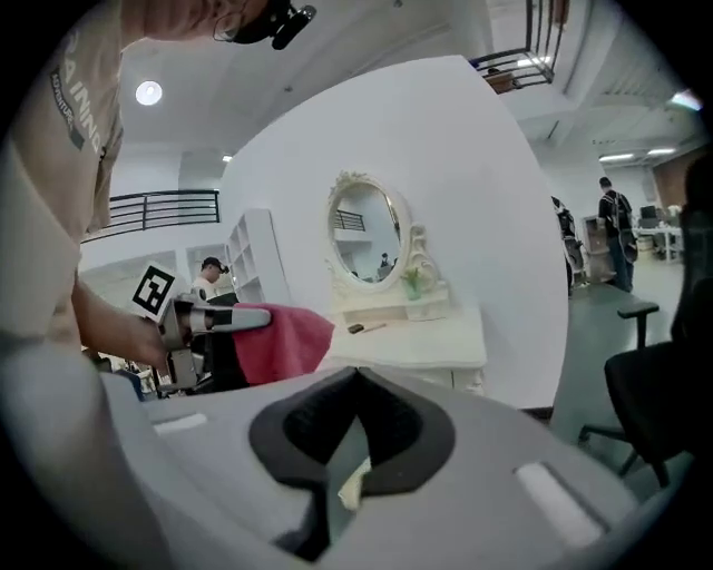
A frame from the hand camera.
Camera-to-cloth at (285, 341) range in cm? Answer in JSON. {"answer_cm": 22.4}
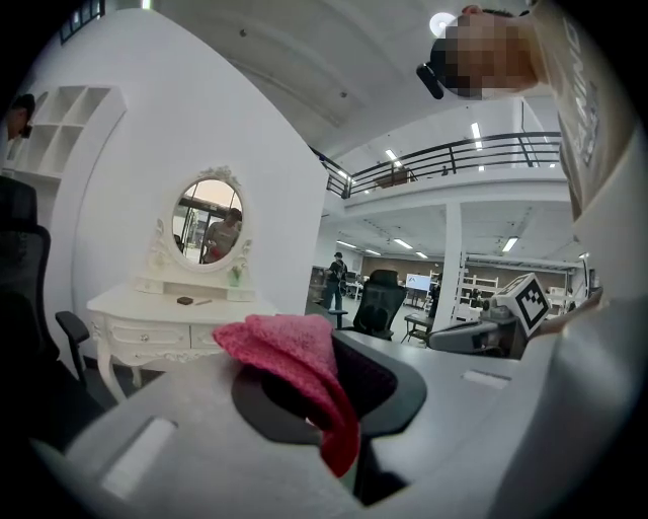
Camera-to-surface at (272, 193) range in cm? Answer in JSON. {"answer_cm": 116.5}
